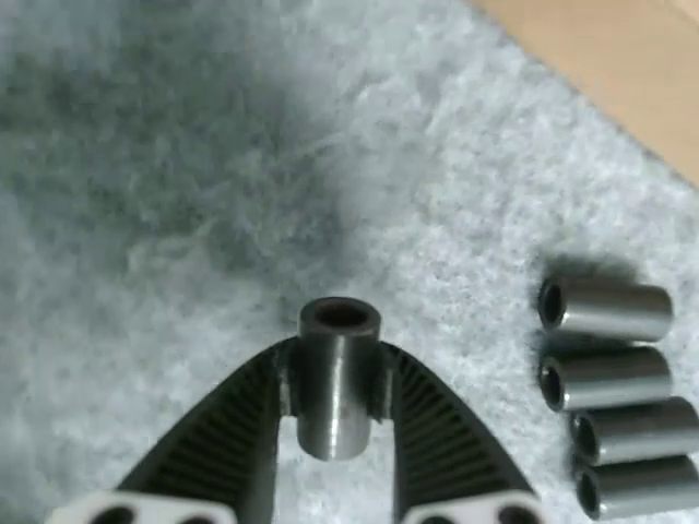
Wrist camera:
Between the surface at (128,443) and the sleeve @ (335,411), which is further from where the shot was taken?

The farther one is the surface at (128,443).

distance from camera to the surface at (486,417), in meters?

0.158m, roughly.

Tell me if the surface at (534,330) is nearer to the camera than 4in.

nope

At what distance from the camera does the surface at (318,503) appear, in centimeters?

About 15.3cm from the camera.

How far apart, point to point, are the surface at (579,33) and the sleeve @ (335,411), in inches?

My estimate is 4.3in.

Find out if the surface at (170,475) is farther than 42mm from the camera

yep

